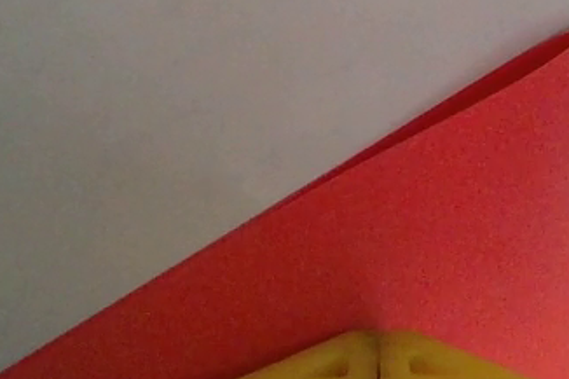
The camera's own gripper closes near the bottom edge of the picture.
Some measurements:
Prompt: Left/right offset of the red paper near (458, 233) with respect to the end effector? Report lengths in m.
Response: 0.012 to the right

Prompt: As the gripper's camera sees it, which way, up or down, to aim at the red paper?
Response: up

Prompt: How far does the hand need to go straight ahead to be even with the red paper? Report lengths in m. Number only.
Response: 0.014

